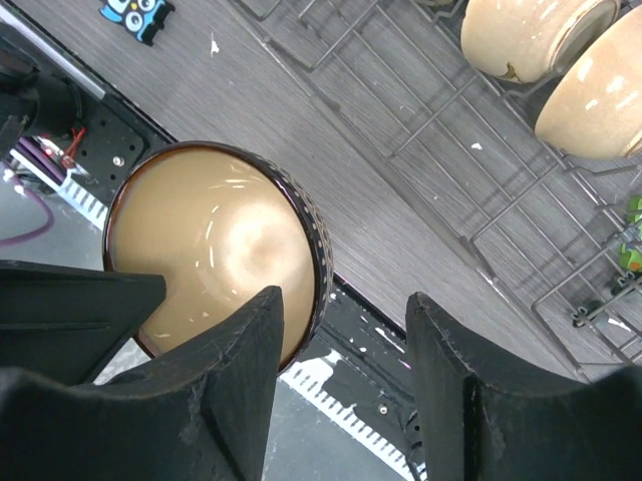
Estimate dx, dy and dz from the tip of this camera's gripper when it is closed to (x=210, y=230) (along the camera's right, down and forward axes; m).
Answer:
(-0.066, -0.025, 0.084)

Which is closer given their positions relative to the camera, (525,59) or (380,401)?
(525,59)

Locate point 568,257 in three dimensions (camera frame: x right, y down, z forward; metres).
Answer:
(0.248, 0.017, 0.417)

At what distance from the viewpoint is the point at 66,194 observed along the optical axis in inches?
19.96

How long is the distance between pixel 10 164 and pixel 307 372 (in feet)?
1.342

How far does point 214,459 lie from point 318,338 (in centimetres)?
41.4

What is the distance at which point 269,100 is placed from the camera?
44.6 cm

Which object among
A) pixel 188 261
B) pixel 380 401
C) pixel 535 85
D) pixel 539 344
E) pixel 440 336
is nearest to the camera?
pixel 440 336

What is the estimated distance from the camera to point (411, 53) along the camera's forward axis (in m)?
0.411

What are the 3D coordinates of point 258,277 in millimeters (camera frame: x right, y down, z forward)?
(-33, 20, 236)

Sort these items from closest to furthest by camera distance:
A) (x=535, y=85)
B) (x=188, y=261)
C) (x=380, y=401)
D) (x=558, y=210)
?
1. (x=188, y=261)
2. (x=535, y=85)
3. (x=558, y=210)
4. (x=380, y=401)

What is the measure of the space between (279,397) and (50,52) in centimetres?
44.7

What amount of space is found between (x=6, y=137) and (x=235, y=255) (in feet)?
0.906

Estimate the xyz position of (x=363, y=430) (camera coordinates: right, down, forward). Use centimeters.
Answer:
(5.0, 21.9, 49.2)

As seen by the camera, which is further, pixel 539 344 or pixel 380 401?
pixel 380 401

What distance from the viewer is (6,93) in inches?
14.30

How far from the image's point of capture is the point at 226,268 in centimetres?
23.8

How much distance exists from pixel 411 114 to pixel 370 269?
162 mm

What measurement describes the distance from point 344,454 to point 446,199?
317 millimetres

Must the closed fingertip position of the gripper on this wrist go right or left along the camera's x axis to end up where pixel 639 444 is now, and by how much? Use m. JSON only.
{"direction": "right", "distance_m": 0.018}

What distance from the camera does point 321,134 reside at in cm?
44.2

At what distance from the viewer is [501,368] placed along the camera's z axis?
0.077 meters

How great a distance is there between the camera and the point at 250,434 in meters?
0.100

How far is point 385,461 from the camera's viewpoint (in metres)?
0.494

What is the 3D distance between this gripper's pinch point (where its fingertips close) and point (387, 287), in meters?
0.317

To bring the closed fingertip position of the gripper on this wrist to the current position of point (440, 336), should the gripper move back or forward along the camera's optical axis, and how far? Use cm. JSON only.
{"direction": "back", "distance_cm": 5.4}

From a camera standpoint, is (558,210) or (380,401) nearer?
(558,210)
